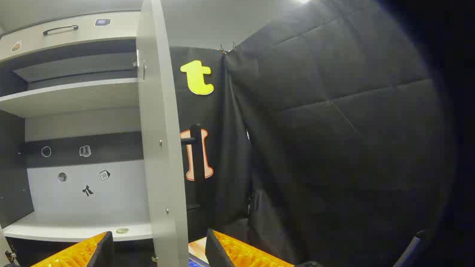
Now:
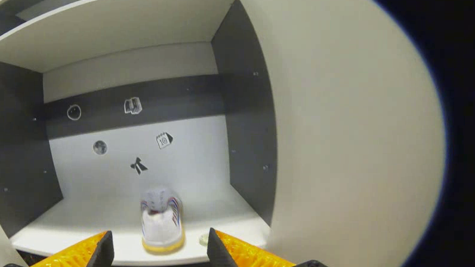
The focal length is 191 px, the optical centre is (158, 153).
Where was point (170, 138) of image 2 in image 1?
[108, 174]
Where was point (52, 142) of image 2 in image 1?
[29, 170]
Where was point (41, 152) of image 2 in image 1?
[21, 176]
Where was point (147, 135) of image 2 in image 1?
[93, 171]
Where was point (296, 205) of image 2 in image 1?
[151, 207]
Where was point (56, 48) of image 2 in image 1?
[39, 108]
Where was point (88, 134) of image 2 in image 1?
[54, 167]
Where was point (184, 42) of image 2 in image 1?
[122, 107]
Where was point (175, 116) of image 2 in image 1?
[112, 160]
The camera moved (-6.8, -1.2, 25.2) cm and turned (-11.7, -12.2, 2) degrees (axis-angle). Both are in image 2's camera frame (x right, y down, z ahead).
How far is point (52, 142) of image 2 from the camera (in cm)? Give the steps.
In image 1: (29, 170)
Lens distortion: too large to triangulate
Depth by eye ~ 47.7 cm
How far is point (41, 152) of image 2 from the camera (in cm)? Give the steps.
In image 1: (21, 176)
Lens distortion: too large to triangulate
Depth by eye ~ 43.9 cm
